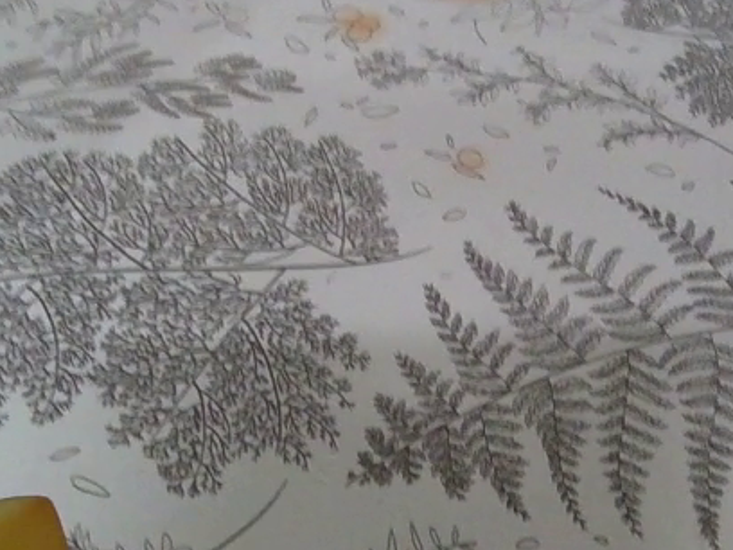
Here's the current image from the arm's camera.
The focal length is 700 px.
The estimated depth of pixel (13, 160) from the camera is 198 millimeters.
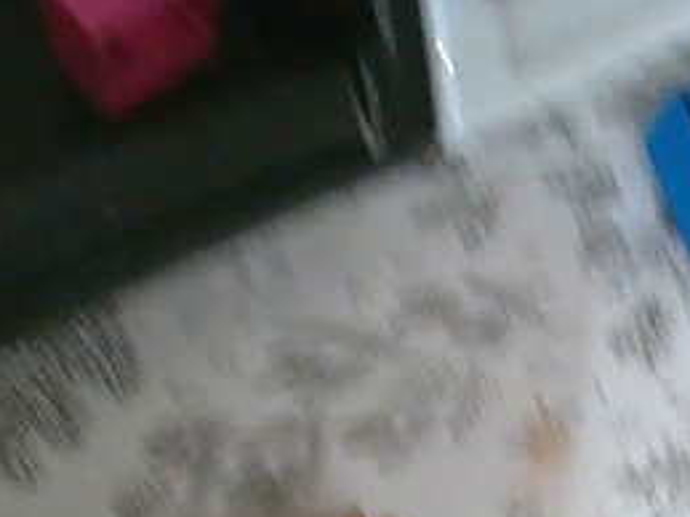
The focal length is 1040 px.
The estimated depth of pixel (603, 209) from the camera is 250 millimeters.
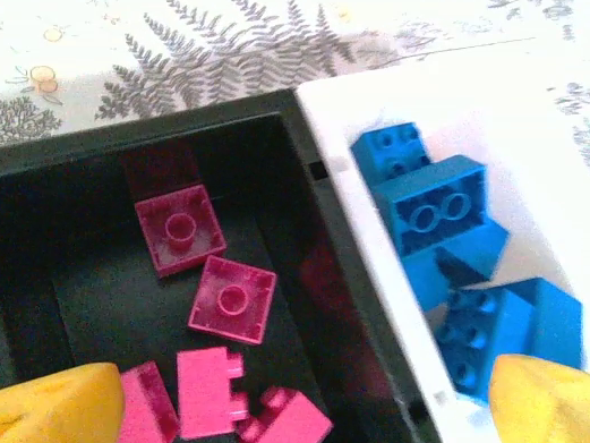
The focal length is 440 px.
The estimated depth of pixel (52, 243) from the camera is 197 millimeters.
